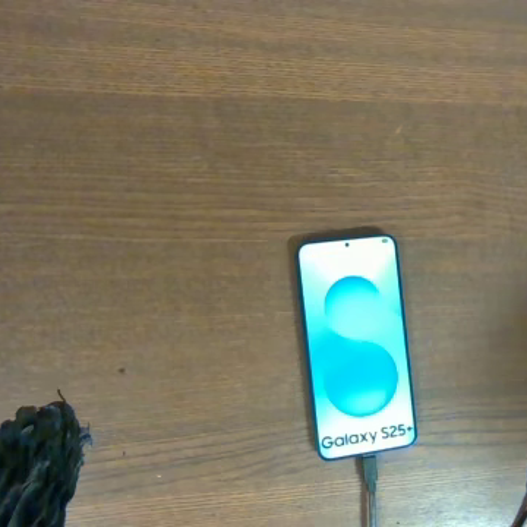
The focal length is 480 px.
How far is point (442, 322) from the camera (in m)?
0.369
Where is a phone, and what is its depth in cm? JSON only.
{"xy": [349, 268], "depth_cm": 34.7}
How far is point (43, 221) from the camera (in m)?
0.320
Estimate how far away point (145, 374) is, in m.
0.328
